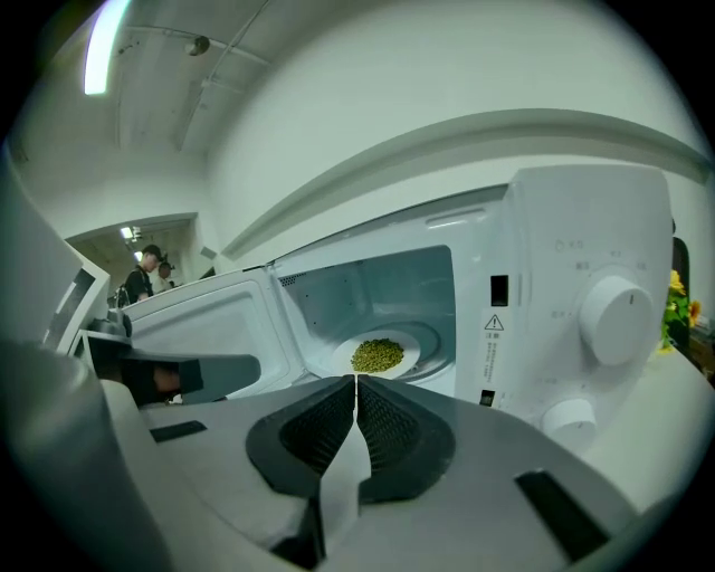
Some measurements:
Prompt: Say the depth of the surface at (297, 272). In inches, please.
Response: Close to 9.5 in.

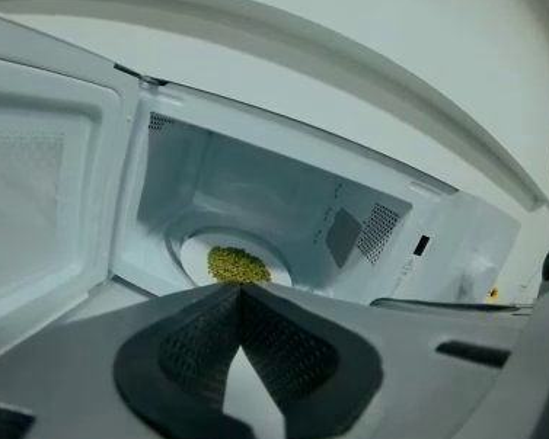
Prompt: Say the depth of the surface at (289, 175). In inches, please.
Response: Close to 18.0 in.

